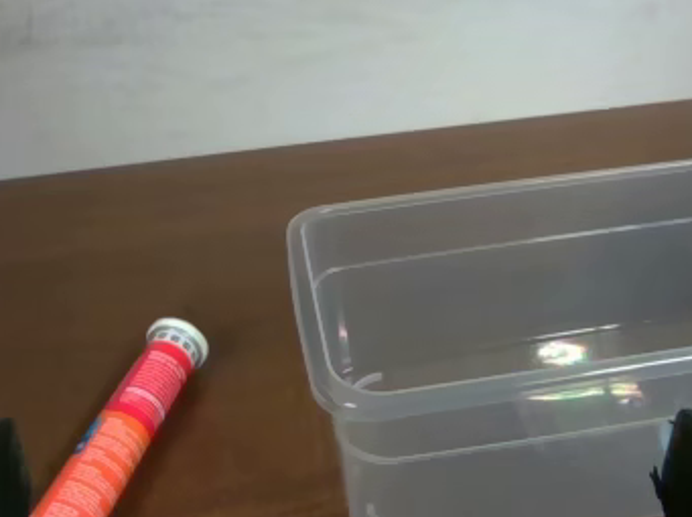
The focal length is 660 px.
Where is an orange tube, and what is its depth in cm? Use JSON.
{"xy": [76, 505], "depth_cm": 26.4}
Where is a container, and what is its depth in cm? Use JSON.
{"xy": [532, 313], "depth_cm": 36.1}
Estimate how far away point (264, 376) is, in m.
0.36
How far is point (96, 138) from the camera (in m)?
0.61
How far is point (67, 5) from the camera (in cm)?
55.1
